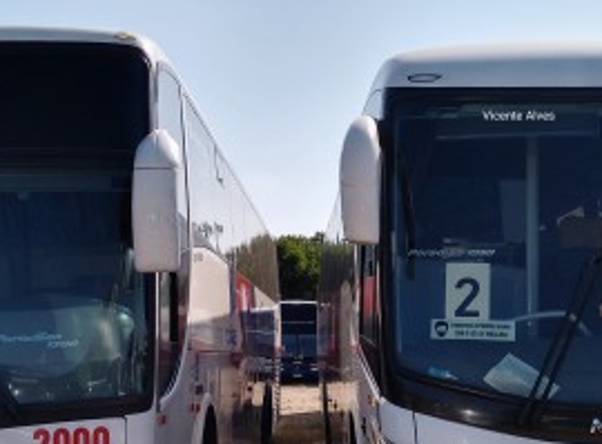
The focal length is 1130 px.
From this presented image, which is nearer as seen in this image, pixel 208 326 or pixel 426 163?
pixel 426 163

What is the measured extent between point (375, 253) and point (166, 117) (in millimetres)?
1642

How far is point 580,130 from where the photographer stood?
634cm

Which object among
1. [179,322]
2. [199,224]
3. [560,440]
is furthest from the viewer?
[199,224]

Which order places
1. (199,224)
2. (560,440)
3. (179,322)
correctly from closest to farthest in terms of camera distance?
(560,440) → (179,322) → (199,224)

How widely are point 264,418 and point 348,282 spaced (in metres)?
5.48

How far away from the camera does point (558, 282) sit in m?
6.01

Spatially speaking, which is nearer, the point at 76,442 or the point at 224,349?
the point at 76,442

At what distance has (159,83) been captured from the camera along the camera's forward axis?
6.88m

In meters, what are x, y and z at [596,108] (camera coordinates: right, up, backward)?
(1.64, 0.63, -6.35)

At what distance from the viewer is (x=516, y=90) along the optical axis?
6.44m

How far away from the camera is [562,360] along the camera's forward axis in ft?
19.0

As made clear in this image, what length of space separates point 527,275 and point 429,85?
4.03 feet

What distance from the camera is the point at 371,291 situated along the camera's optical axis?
6.62 metres

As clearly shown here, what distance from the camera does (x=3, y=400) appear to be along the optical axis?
5.92 meters

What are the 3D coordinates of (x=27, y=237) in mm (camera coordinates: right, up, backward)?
(-1505, -87, -6192)

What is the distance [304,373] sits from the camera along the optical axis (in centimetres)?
2863

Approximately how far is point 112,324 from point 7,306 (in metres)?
0.57

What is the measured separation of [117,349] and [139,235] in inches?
27.8

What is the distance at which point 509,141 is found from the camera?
638cm

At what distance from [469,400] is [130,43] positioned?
286cm

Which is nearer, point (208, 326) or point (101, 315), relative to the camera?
point (101, 315)

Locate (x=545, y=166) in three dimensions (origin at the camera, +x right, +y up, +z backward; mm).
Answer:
(1348, 305, -6311)
